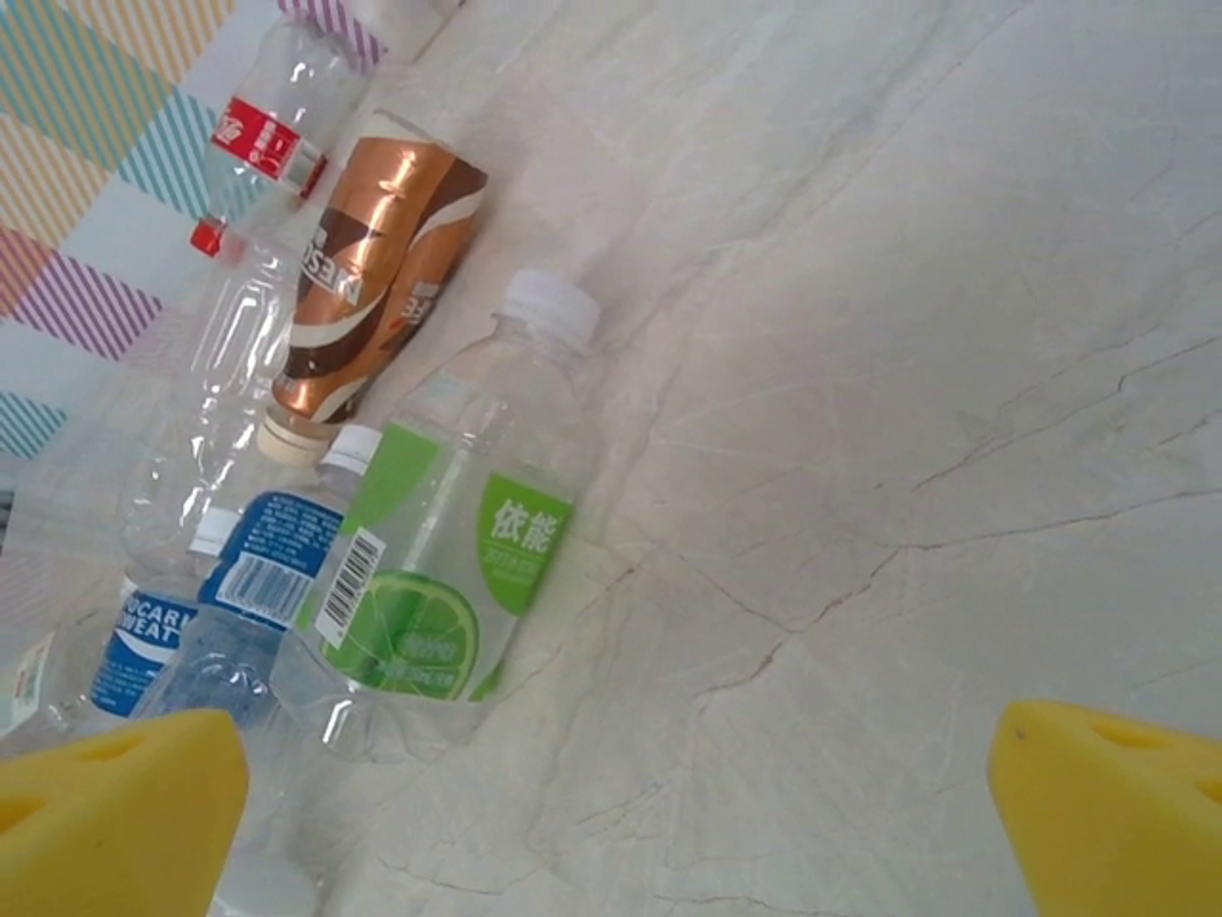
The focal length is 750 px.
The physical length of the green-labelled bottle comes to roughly 16.0 centimeters.
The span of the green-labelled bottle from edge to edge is 6.6 centimeters.
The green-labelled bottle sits 22.1 centimeters from the camera.
